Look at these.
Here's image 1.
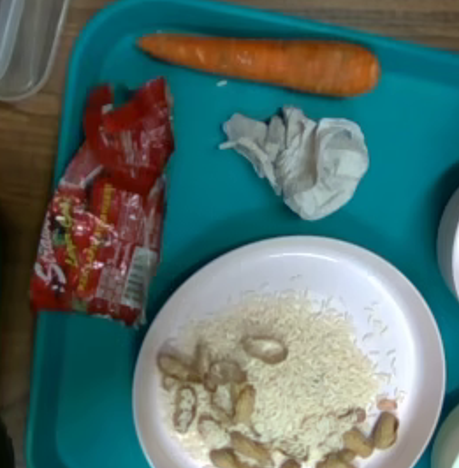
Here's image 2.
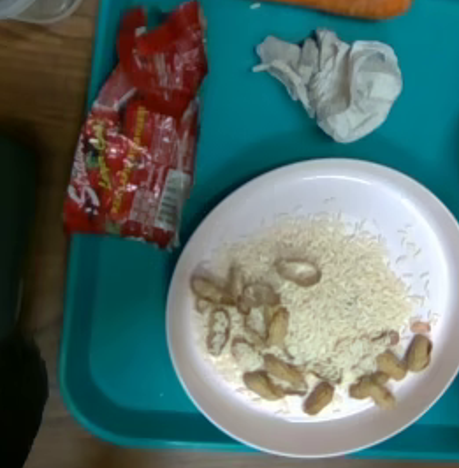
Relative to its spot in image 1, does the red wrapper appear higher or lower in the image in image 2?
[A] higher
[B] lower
[A]
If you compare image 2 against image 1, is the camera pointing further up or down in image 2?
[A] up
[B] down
[B]
